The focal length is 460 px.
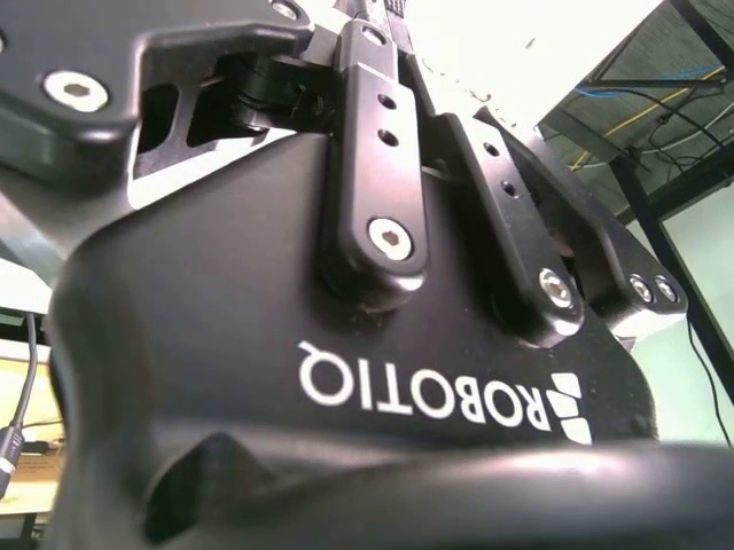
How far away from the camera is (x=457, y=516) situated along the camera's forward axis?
0.05 meters

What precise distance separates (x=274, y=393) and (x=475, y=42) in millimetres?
240

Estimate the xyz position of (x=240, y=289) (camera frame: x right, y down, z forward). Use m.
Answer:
(-0.018, 0.002, 0.067)

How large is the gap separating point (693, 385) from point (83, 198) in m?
1.54

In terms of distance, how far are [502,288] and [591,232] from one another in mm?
45

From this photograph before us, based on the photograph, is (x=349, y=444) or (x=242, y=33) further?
(x=242, y=33)

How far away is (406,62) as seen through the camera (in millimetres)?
138

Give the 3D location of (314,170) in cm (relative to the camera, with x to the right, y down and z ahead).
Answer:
(-1.0, -2.1, 9.1)

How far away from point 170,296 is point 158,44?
0.168 feet

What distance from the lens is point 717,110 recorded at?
4.052 feet

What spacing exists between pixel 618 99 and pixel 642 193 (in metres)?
0.31

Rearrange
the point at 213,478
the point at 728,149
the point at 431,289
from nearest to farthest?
the point at 213,478 < the point at 431,289 < the point at 728,149

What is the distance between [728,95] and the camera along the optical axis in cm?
119.7

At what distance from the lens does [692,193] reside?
125.9cm

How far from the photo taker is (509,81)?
0.850ft

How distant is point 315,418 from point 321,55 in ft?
0.33

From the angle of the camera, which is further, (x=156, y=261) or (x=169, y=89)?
(x=169, y=89)

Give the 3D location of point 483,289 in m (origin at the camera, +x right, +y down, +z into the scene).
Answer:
(0.024, 0.003, 0.092)

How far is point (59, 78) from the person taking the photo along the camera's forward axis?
0.07 metres

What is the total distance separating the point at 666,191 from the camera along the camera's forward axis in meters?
1.34

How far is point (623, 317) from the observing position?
10.7 centimetres

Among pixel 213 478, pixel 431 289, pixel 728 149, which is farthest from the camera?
pixel 728 149

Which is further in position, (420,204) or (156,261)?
(420,204)
